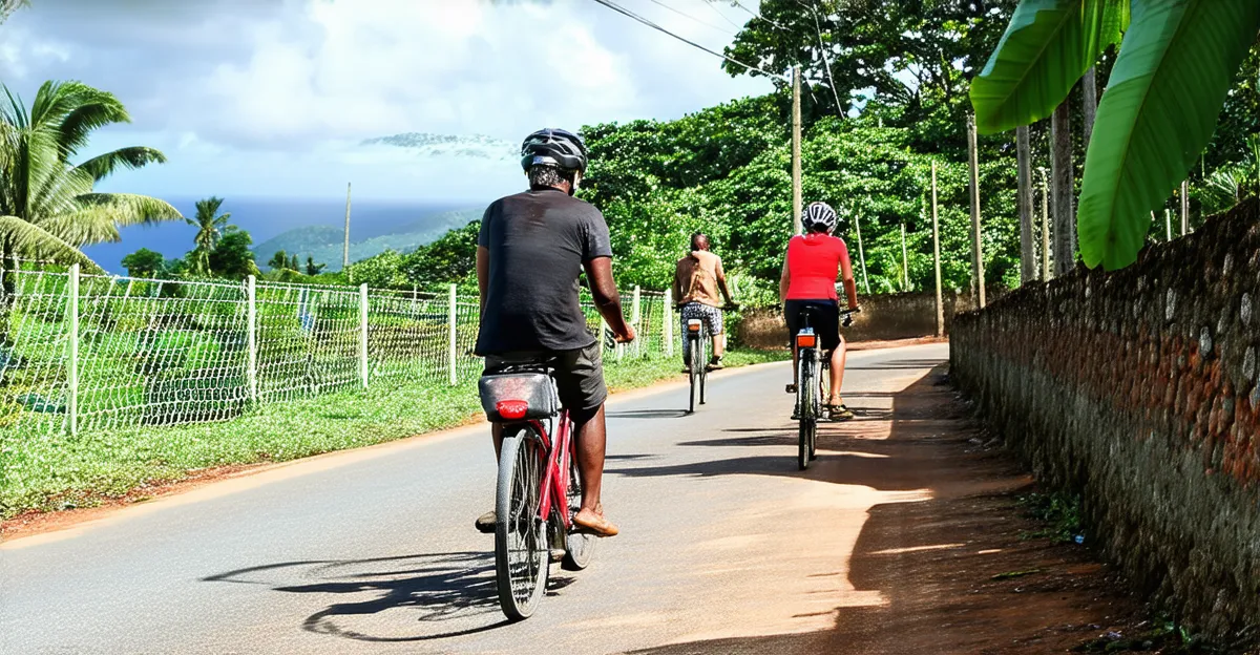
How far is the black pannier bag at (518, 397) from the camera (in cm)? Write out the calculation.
Endpoints: (480, 399), (557, 393)
Physical span ≈ 30.1 cm
Span in pixels = √((557 - 480)² + (399 - 393)²) = 77 px
Focal length ≈ 1300 px
Depth = focal length × physical span / span in pixels = 1300 × 30.1 / 77 = 508.2 cm
